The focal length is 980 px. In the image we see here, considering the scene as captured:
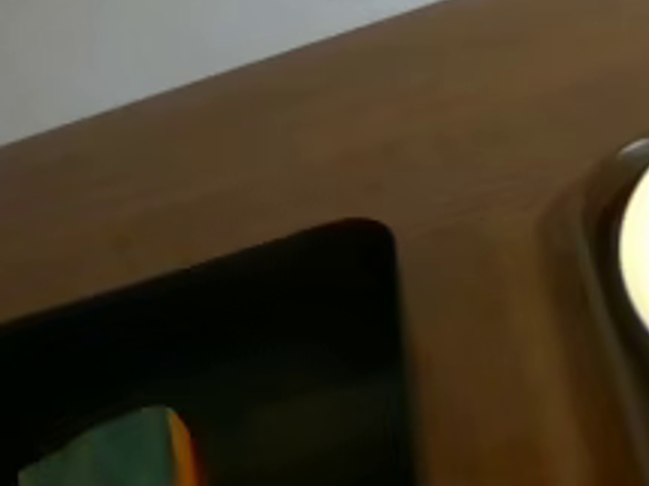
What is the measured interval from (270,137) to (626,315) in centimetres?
26.2

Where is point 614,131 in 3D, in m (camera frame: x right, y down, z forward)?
(0.129, -0.050, 0.426)

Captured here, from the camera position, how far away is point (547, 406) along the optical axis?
0.322 metres

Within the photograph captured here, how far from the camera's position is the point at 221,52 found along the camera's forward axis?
2.090ft

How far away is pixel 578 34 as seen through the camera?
508 mm

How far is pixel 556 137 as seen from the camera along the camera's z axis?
0.440 metres

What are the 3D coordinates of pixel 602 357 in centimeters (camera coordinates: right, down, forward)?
(9.3, 3.8, 32.8)

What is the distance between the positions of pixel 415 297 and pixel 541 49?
192mm

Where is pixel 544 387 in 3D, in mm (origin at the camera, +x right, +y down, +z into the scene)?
(74, 47, 328)

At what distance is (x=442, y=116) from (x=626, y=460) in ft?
0.787

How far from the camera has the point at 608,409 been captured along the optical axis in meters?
0.312

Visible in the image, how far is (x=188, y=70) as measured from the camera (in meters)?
0.646

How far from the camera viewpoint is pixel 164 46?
635mm

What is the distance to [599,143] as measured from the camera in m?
0.423

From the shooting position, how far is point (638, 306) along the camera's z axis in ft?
1.017
